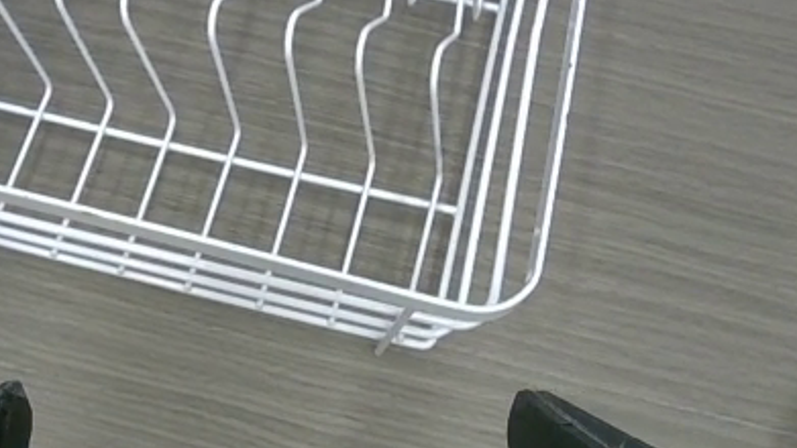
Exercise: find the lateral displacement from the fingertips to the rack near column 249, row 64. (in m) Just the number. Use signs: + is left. +0.017
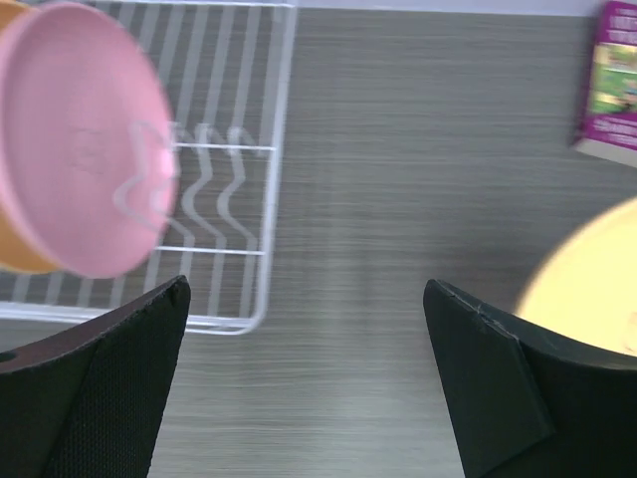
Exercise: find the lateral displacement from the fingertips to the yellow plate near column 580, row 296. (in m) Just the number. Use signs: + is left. -0.159
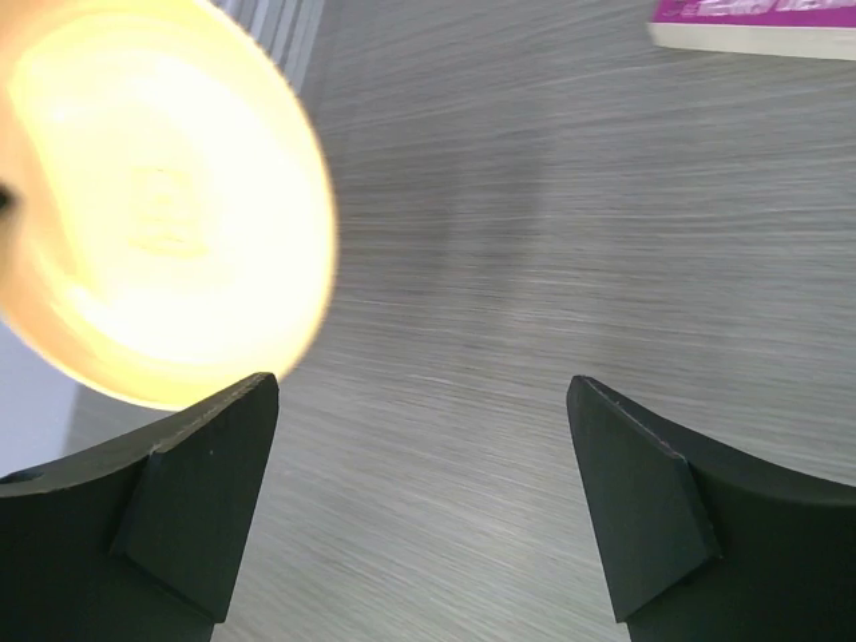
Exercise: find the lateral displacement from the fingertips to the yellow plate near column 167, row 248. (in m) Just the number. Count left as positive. +0.130
